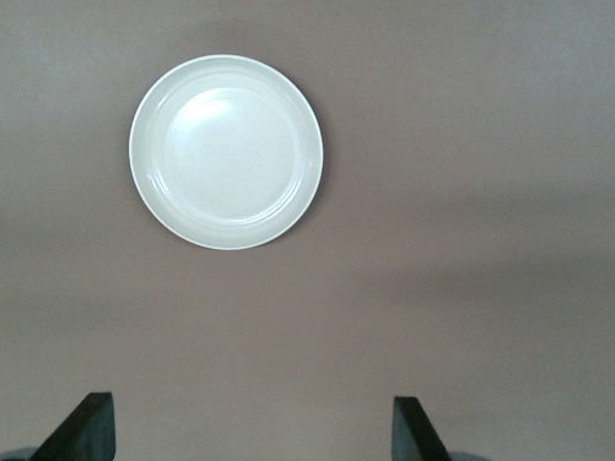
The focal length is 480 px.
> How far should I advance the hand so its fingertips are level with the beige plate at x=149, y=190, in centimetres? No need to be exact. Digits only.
35
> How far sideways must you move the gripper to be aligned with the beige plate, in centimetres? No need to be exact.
13 left
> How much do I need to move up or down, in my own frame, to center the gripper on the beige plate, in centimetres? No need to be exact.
7 up
